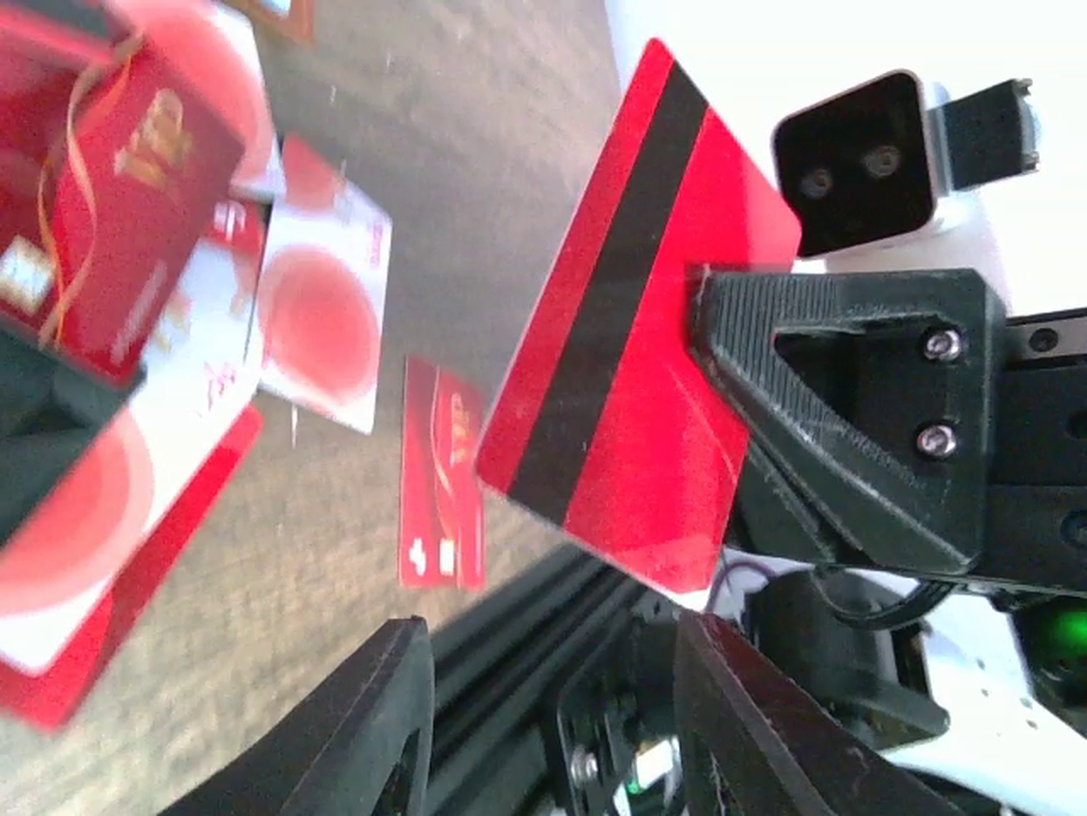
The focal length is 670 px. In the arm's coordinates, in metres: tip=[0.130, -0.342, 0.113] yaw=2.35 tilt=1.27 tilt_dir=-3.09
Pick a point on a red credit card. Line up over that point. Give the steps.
Red credit card: at (608, 434)
Where the gripper would land: (97, 661)
Gap right in the image ≈ -0.001 m
Gap up in the image ≈ 0.032 m
Image right, in the arm's axes = (cos(yaw), sin(yaw)) = (cos(2.35), sin(2.35)) = (-0.703, 0.711)
Image up, in the arm's axes = (-sin(yaw), cos(yaw)) = (-0.711, -0.703)
Move = gap right * image right + gap up * image up = -0.001 * (-0.703, 0.711) + 0.032 * (-0.711, -0.703) = (-0.022, -0.023) m
New position = tip + move = (0.130, -0.342) + (-0.022, -0.023) = (0.108, -0.365) m
Length of the move = sqrt((-0.022)^2 + (-0.023)^2) = 0.032 m
Lined up already (within 0.02 m)? 0.032 >= 0.02, so no
